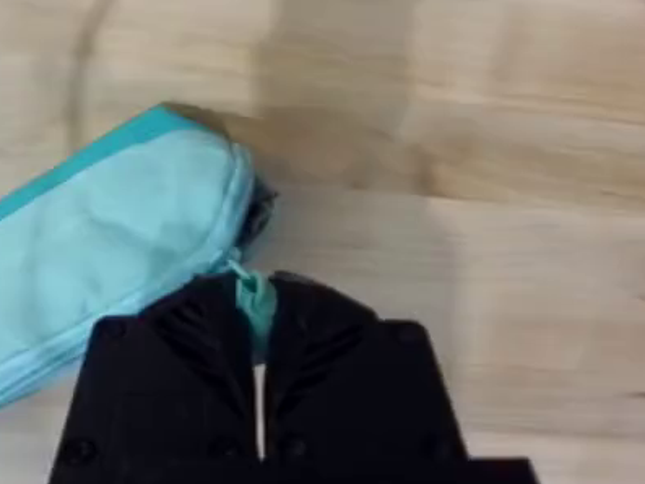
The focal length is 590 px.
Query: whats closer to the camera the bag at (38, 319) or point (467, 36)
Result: The bag at (38, 319)
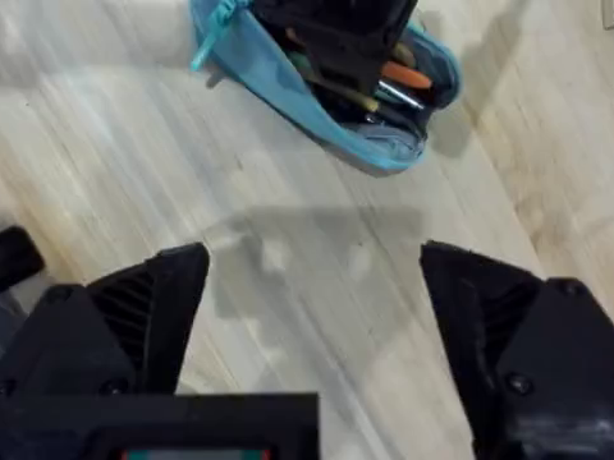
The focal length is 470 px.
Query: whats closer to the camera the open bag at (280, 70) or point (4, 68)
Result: The open bag at (280, 70)
